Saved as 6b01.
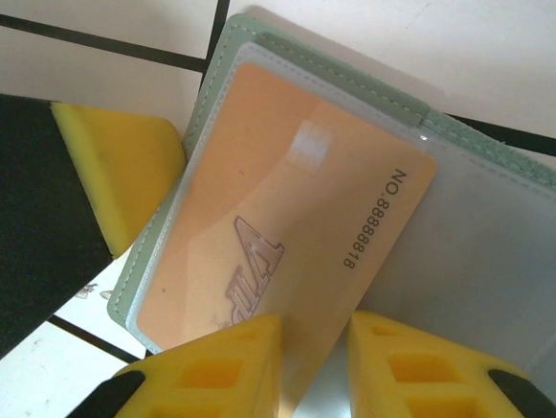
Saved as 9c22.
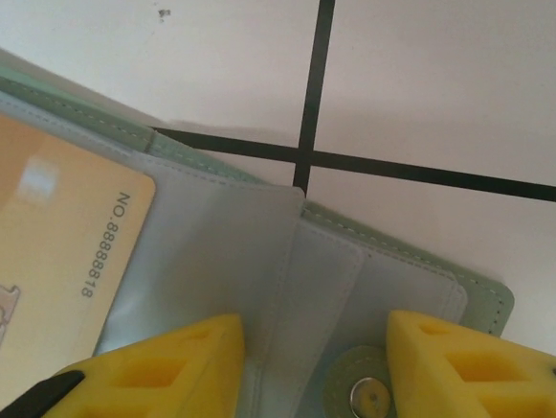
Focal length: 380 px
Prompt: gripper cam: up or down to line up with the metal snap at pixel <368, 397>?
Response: Down

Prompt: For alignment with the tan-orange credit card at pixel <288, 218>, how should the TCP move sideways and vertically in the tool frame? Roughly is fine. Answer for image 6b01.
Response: Left 0 inches, then up 1 inch

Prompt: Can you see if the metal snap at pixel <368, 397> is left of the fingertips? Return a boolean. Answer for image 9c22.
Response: False

